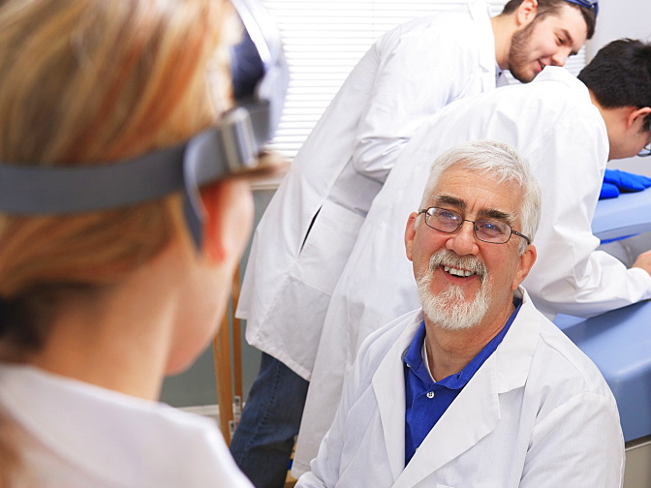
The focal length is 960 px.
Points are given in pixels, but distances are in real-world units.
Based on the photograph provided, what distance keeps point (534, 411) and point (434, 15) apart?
124 cm

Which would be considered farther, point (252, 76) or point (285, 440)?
point (285, 440)

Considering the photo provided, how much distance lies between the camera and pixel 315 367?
7.29 feet

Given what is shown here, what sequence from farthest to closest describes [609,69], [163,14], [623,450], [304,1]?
[304,1] → [609,69] → [623,450] → [163,14]

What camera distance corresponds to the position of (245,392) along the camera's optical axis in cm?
362

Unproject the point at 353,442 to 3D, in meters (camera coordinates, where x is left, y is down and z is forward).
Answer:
(-0.05, 0.36, 1.73)

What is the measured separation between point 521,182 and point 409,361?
0.37 metres

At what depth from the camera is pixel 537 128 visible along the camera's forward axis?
6.47 feet

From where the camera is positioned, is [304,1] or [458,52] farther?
[304,1]

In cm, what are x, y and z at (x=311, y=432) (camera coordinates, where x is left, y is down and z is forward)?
(3, 43, 222)

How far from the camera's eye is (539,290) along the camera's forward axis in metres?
1.95

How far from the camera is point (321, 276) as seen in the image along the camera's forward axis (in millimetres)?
2368

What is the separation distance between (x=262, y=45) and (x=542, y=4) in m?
2.10

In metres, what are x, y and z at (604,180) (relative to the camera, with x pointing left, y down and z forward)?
(-0.77, -0.18, 2.63)

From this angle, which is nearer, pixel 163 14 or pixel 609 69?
pixel 163 14

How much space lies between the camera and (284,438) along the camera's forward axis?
2445mm

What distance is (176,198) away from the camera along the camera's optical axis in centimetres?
54

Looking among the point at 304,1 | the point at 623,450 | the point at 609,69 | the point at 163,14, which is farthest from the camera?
the point at 304,1

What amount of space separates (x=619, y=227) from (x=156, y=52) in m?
2.02

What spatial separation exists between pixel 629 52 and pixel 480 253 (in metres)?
0.93

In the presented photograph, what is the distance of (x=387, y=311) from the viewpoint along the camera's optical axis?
2.04 metres

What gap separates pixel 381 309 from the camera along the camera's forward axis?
204cm

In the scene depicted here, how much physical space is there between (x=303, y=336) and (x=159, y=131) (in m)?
1.87
